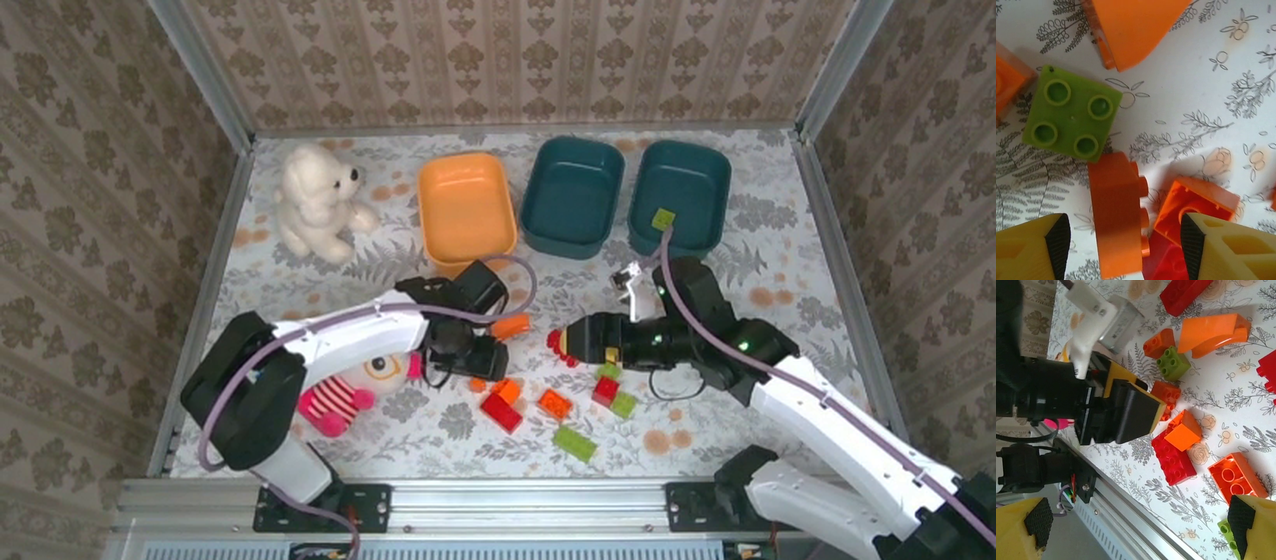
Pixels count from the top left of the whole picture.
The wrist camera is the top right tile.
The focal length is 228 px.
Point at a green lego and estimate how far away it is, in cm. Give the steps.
Position in the image: (1072, 113)
Opposite edges: (1032, 102), (1110, 128)
Size in the image = √((1110 − 1032)² + (128 − 102)²) = 82 px
Physical size ≈ 3.1 cm
Distance = focal length × physical size / size in the image = 228 × 3.1 / 82 = 8.6 cm
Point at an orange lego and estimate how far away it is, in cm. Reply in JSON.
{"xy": [1116, 216], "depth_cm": 9.1}
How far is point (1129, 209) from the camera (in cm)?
9.1
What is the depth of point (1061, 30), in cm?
9.5
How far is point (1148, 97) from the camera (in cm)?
11.1
